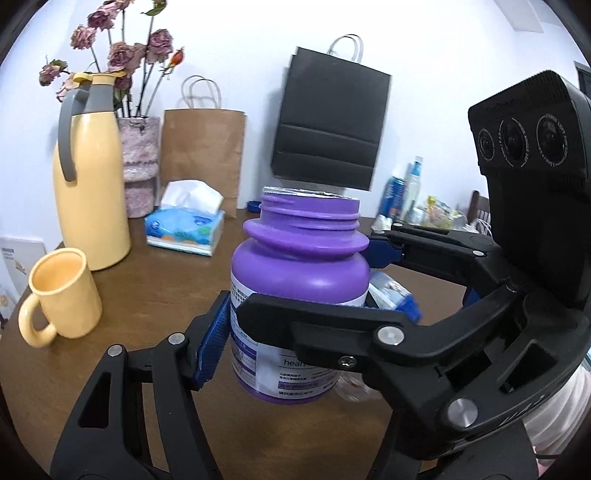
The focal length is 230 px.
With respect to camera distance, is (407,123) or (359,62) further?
(407,123)

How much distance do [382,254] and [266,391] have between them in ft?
0.313

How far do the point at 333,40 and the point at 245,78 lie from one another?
27.6cm

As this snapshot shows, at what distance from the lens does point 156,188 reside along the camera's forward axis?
1.590 ft

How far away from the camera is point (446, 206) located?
778 millimetres

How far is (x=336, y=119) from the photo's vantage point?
46.7 cm

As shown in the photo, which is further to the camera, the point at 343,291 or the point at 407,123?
the point at 407,123

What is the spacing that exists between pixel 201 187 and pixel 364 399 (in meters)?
0.425

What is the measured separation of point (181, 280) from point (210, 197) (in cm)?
16.4

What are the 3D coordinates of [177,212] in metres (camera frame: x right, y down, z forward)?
(-0.213, -0.040, 0.376)

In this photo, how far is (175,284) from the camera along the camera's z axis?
30.1 cm

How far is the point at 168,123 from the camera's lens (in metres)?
0.433

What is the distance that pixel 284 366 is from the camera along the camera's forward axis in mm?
85

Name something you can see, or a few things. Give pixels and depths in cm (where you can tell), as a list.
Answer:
- blue tissue pack (185, 231): 35.6 cm
- brown table (155, 288): 28.1 cm
- yellow mug (61, 295)
- black bag (332, 118): 46.4 cm
- yellow thermos jug (89, 192)
- purple bottle (299, 273): 7.6 cm

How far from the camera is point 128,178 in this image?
385 mm

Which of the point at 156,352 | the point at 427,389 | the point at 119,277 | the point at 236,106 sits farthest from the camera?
the point at 236,106

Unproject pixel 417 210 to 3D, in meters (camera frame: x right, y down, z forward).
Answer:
(0.445, -0.087, 0.737)

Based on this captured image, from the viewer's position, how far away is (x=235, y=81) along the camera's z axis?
461 mm
